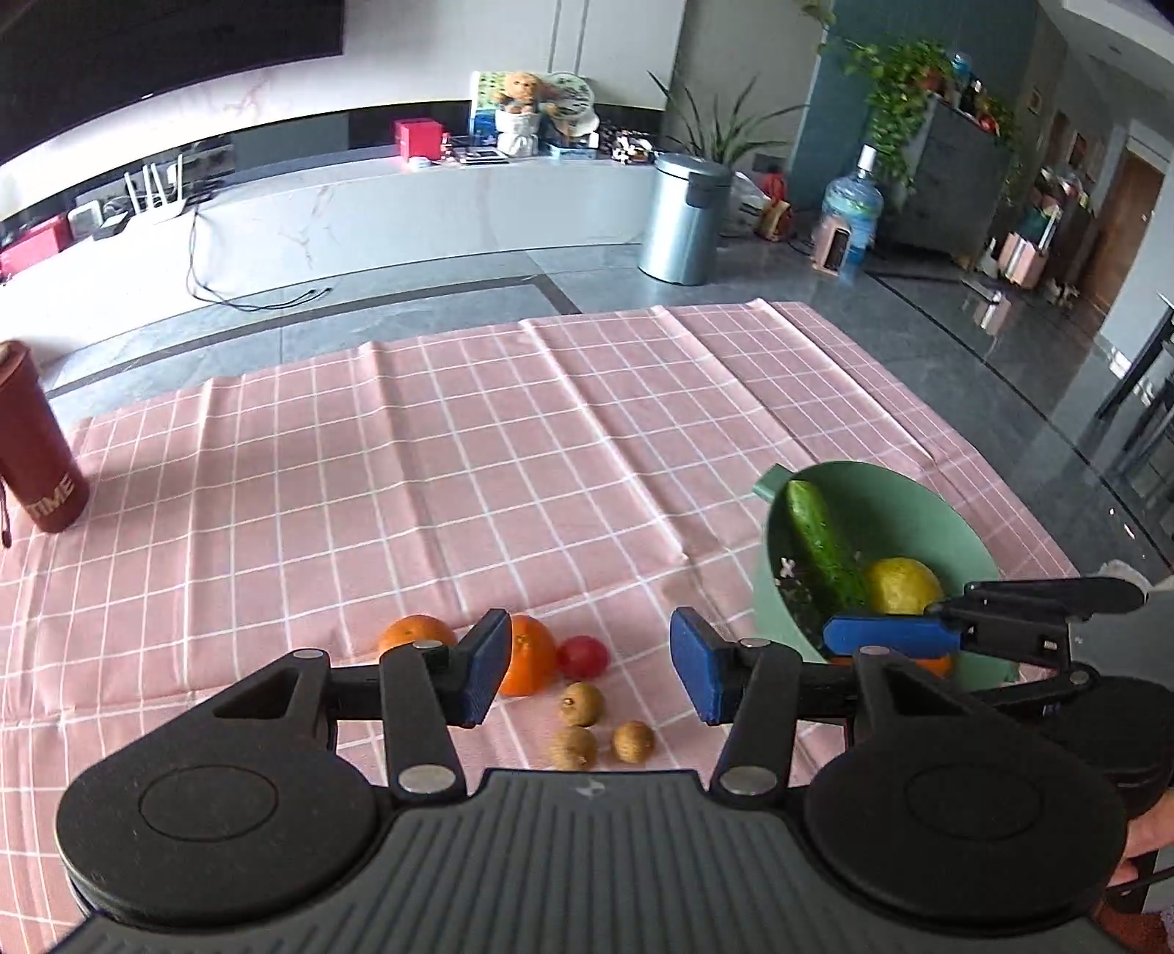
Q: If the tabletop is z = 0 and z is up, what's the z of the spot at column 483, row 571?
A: Its height is 0.0 centimetres.
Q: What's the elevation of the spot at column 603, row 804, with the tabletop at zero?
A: It's 24.0 centimetres up.
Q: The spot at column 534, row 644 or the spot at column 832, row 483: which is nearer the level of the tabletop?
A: The spot at column 534, row 644 is lower.
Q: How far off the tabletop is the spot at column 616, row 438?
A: Its height is 0.0 centimetres.
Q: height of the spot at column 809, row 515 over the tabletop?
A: It's 7.9 centimetres up.
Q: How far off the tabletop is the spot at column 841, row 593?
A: Its height is 5.4 centimetres.
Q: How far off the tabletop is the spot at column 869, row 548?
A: It's 1.9 centimetres up.
